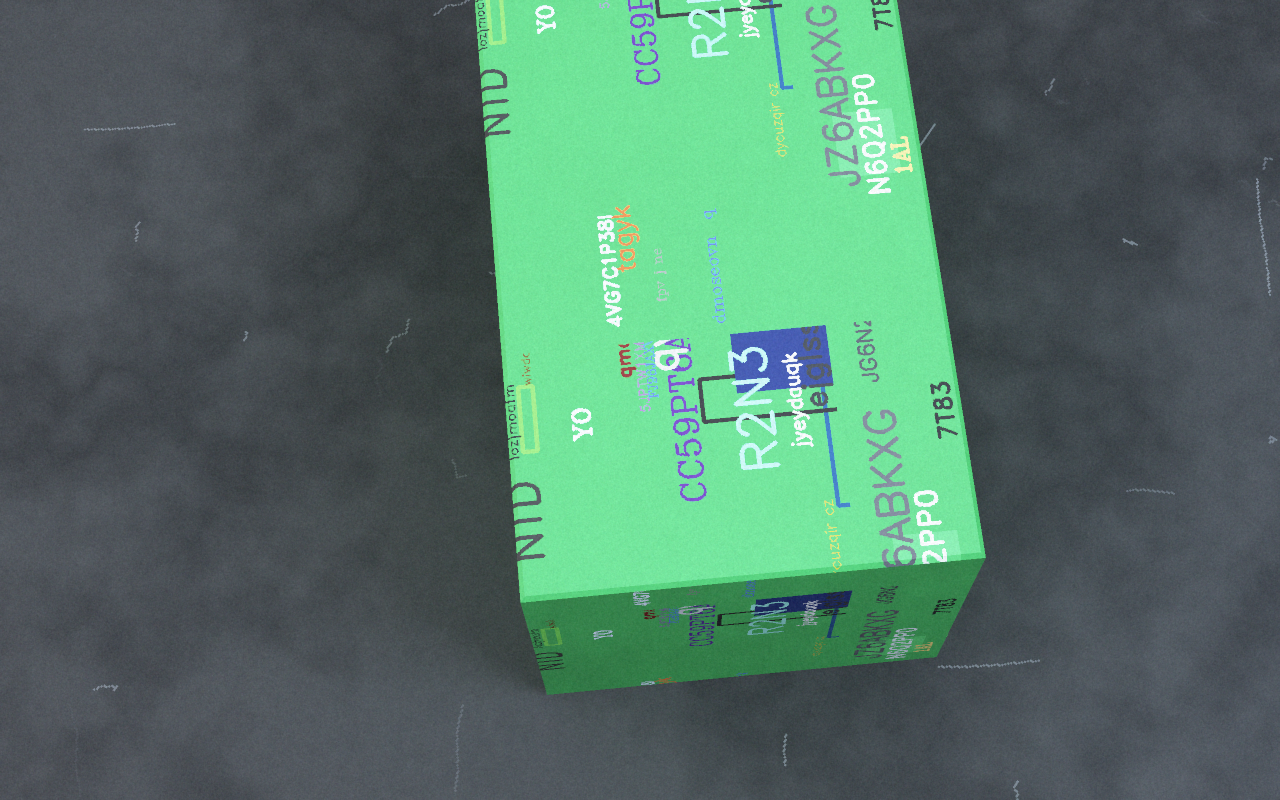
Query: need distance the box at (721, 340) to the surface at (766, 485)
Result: 1.1 inches
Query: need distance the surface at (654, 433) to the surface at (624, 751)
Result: 3.3 inches
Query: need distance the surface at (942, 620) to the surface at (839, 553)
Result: 1.9 inches
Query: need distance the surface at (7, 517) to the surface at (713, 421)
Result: 6.4 inches
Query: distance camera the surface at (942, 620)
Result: 14.9 inches
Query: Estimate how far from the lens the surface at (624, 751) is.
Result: 15.8 inches
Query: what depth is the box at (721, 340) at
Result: 13.9 inches
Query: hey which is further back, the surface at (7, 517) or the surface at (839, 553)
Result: the surface at (7, 517)
